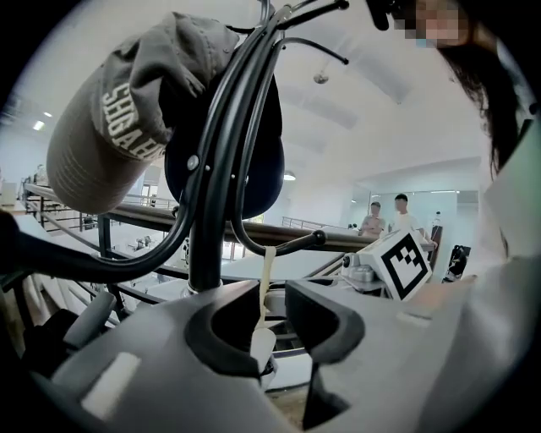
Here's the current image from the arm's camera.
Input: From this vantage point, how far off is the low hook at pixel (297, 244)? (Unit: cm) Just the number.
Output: 15.0
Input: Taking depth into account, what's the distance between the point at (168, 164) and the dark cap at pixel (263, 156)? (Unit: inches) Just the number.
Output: 4.4
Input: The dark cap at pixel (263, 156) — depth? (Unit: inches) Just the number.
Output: 6.2
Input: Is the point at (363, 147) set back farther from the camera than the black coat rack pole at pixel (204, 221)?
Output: Yes
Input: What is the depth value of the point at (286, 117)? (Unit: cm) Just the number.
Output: 269.6
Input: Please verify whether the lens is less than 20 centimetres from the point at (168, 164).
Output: Yes
